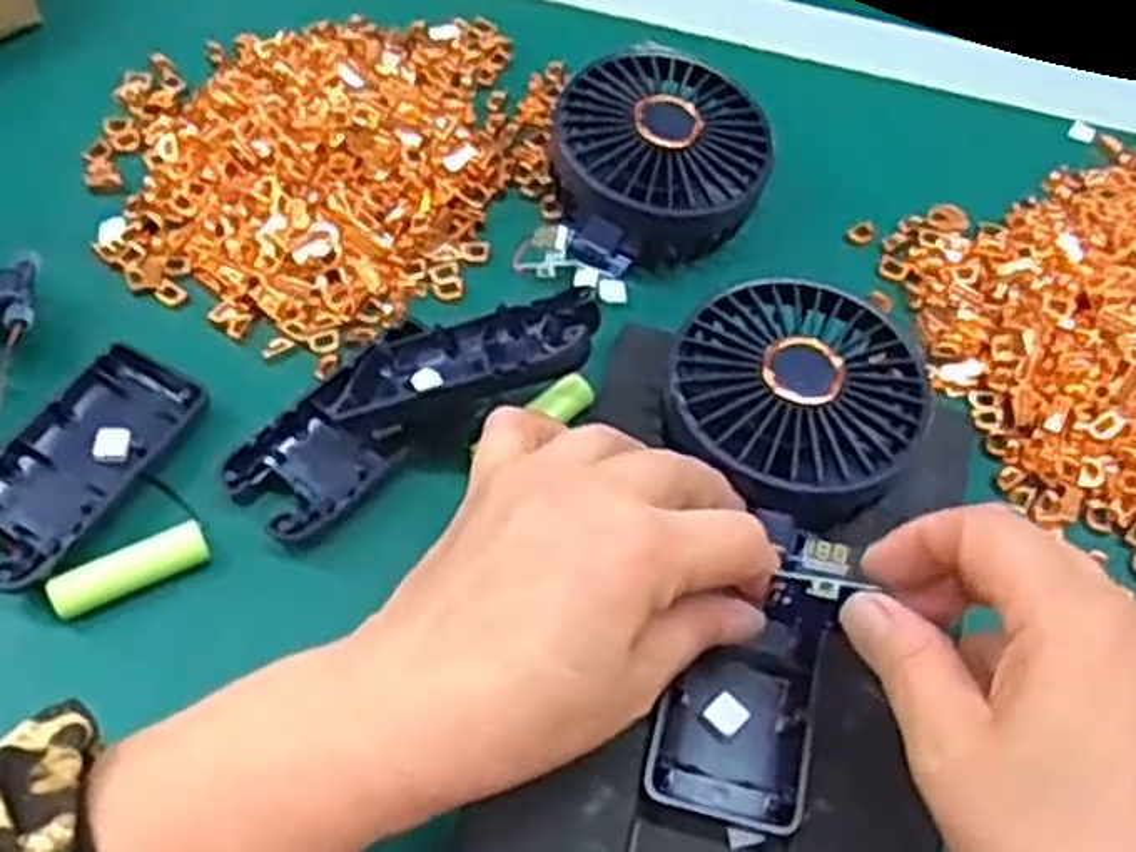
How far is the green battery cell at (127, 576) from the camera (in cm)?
36.3
